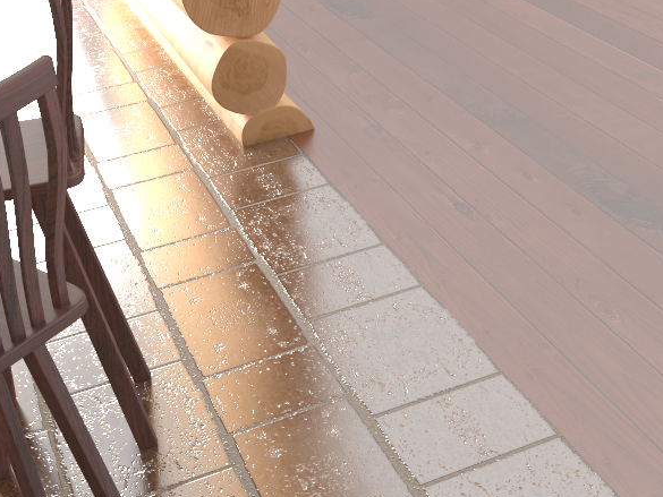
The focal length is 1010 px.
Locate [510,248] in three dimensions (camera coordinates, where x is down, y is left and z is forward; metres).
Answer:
(0.00, -0.62, 3.45)

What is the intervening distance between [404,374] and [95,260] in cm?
93

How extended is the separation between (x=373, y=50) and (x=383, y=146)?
43.4 inches

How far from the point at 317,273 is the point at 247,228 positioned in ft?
1.42

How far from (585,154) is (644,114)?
1.46 feet

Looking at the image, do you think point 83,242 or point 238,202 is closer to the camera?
point 83,242

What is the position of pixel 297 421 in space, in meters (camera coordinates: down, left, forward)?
(0.48, 0.09, 2.79)

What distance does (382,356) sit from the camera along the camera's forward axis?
3.01 meters

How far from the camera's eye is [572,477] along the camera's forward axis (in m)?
2.52

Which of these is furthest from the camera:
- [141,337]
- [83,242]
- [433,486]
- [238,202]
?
[238,202]

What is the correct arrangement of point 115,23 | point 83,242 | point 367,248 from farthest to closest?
point 115,23, point 367,248, point 83,242

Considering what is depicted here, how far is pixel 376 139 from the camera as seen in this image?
4.26 meters

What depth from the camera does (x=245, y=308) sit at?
3291mm

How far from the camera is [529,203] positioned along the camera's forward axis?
3700mm

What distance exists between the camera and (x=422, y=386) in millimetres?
2873

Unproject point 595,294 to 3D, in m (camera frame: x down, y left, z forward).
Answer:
(0.15, -0.84, 3.17)

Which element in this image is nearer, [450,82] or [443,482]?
[443,482]

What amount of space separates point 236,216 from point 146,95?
1363mm

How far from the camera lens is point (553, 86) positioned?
4567mm

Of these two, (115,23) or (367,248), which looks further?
(115,23)

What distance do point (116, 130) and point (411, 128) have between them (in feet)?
4.41

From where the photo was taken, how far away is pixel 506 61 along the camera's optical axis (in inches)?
191

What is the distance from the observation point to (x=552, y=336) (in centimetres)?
301
